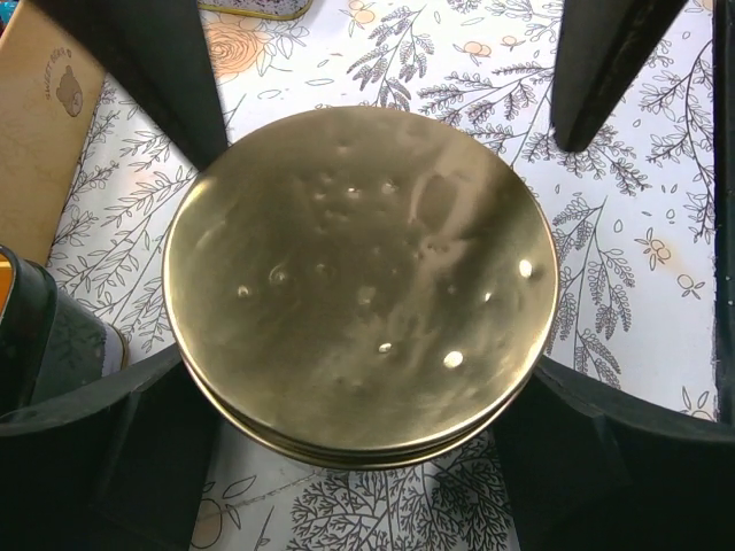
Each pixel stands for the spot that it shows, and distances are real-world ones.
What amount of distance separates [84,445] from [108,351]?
0.257 ft

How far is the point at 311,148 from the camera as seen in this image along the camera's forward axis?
103 millimetres

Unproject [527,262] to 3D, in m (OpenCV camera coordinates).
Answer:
(0.034, -0.004, 0.091)

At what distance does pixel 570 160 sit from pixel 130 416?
18.8 cm

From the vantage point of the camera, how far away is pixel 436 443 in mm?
77

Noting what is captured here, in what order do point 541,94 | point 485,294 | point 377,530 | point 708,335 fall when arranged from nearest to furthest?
point 485,294 < point 377,530 < point 708,335 < point 541,94

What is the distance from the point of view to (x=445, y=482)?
0.13 meters

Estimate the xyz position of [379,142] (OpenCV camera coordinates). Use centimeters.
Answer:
(0.5, -3.2, 10.4)

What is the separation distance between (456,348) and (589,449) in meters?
0.03

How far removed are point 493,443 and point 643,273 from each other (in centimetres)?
8.8

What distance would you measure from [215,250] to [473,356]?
55 mm

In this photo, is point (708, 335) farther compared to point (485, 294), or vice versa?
point (708, 335)

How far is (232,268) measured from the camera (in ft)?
0.29

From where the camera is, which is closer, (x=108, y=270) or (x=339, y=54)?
(x=108, y=270)

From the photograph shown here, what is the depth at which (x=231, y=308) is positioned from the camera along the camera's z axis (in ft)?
0.28

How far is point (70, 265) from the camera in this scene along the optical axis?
0.17 m

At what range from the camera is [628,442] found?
65mm

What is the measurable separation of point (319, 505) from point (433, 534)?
0.110 ft

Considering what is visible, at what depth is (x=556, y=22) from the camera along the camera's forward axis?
0.23 m

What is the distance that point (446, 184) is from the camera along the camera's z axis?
99 millimetres

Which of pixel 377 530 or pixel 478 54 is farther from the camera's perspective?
pixel 478 54

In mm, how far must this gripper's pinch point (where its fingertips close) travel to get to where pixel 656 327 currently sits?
106

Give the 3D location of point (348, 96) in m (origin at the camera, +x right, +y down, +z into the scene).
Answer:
(-0.005, -0.085, 0.208)

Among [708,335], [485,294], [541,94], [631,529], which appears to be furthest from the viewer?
[541,94]

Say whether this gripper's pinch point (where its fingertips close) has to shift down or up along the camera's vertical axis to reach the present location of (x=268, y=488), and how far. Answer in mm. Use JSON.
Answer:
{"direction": "down", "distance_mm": 44}

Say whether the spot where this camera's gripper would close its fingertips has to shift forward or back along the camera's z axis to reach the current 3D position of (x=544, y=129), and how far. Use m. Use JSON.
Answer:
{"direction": "forward", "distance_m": 0.050}

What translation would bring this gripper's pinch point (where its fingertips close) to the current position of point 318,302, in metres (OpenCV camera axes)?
(-0.006, -0.014, -0.063)
